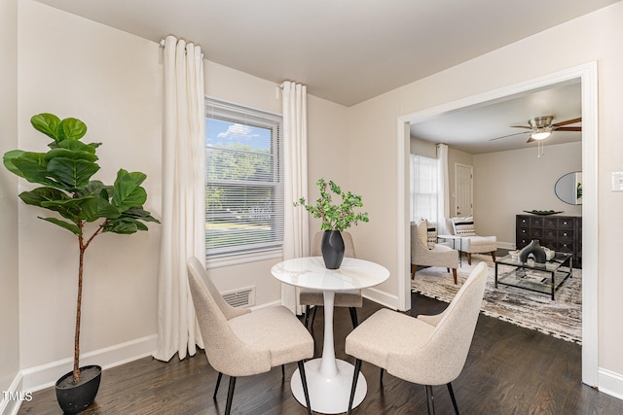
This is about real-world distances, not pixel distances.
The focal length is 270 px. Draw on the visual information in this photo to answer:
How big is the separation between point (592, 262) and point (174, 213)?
9.98ft

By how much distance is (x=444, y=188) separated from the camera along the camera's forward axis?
6.01m

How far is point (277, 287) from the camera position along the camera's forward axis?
296 centimetres

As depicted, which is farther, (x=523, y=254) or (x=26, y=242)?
(x=523, y=254)

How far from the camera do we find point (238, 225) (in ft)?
8.88

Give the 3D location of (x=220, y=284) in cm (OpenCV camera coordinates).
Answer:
(-87, 73, 257)

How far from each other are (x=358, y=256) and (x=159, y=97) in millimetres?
2793

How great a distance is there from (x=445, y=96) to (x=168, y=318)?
316 cm

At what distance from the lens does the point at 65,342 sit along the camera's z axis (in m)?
1.86

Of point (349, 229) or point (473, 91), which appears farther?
point (349, 229)

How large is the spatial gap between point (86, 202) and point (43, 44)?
1.22 m

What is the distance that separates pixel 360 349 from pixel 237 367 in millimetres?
643

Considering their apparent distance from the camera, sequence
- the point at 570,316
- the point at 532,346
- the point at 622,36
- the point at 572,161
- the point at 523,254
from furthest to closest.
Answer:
the point at 572,161 → the point at 523,254 → the point at 570,316 → the point at 532,346 → the point at 622,36

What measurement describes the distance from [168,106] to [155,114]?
0.57 ft

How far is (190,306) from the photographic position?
227 centimetres

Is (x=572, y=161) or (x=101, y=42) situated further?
(x=572, y=161)

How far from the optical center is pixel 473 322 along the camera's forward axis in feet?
4.32

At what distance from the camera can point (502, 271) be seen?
465cm

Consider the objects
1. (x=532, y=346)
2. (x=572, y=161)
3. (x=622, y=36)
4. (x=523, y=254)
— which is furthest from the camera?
(x=572, y=161)

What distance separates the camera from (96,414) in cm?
157

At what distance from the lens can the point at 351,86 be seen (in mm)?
3020

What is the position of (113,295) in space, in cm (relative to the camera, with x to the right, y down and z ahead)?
(-149, 67, 204)

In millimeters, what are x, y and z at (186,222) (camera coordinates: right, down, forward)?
(-1044, 122, 2254)
